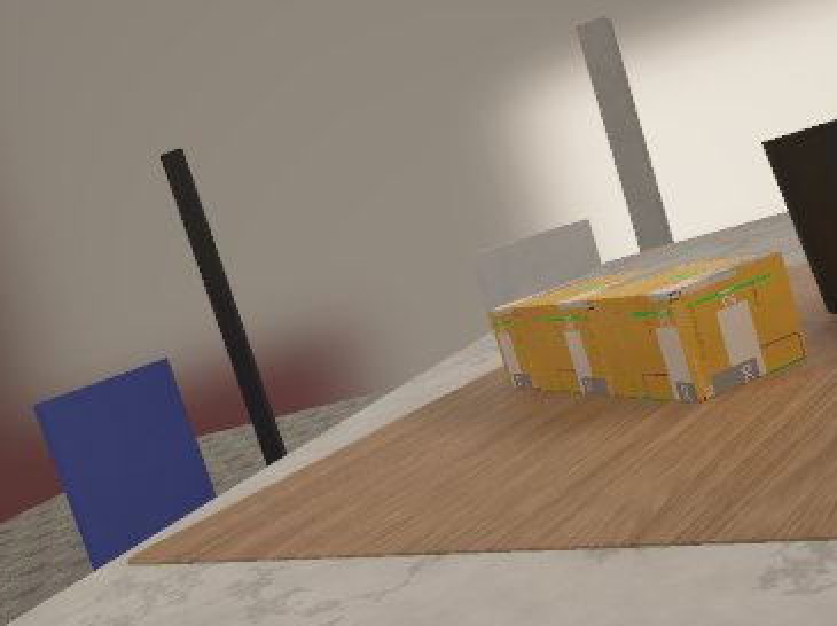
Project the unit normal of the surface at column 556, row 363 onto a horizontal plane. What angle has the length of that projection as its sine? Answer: 90 degrees.
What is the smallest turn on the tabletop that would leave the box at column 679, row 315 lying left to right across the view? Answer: 71 degrees.
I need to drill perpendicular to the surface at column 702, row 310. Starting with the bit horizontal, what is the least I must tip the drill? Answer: 0 degrees.
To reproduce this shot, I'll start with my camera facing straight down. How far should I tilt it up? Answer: 86 degrees.
